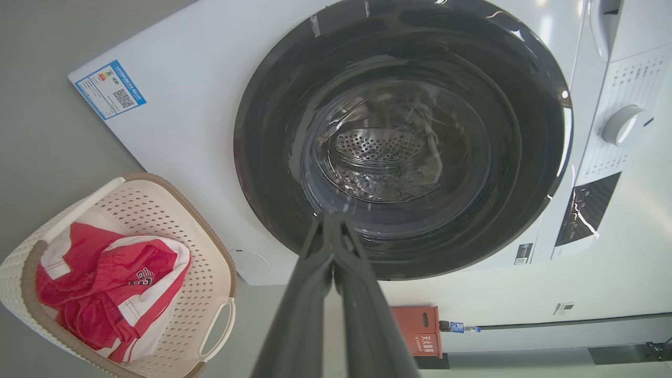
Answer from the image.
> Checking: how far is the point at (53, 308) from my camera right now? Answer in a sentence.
The z-distance from the camera to the point at (53, 308) is 0.332 metres.
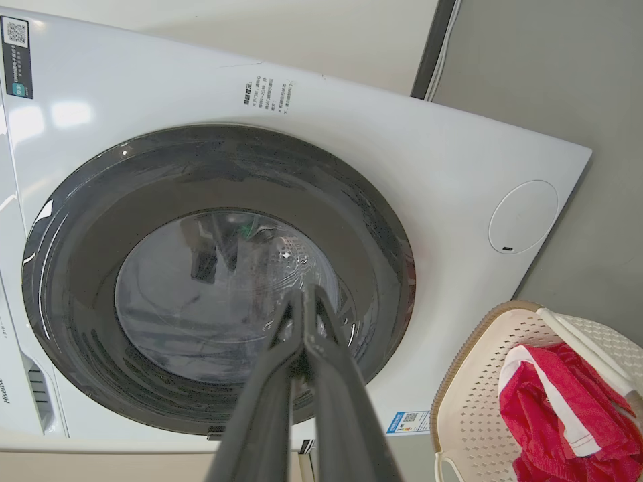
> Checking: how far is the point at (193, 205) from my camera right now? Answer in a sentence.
The z-distance from the camera to the point at (193, 205) is 0.348 metres.
